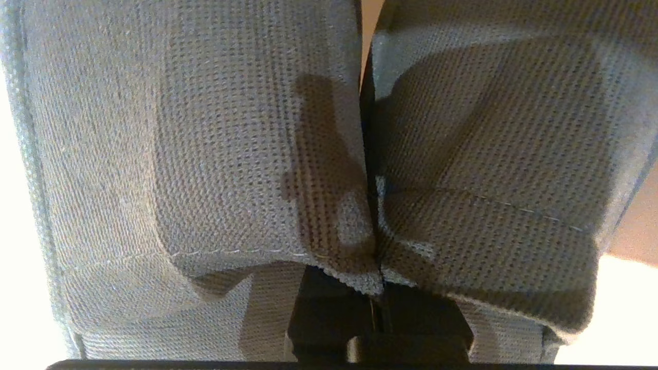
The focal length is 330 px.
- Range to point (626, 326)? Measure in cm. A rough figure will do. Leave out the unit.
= 28
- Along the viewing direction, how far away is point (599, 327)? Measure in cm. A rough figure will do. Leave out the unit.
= 29
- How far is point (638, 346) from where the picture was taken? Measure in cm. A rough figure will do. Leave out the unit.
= 28
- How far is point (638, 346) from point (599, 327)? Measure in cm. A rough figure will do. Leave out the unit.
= 3
